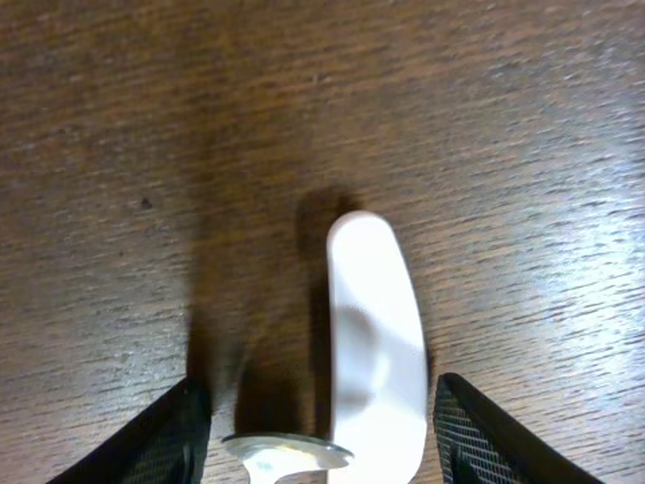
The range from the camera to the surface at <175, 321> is 4 inches.
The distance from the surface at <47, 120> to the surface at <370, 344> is 3 inches.
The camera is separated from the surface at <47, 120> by 3 inches.
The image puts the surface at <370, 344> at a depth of 3 inches.
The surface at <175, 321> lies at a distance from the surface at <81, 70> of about 2 inches.
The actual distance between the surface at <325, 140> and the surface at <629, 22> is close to 2 inches.
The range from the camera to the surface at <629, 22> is 3 inches.
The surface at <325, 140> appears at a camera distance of 3 inches.
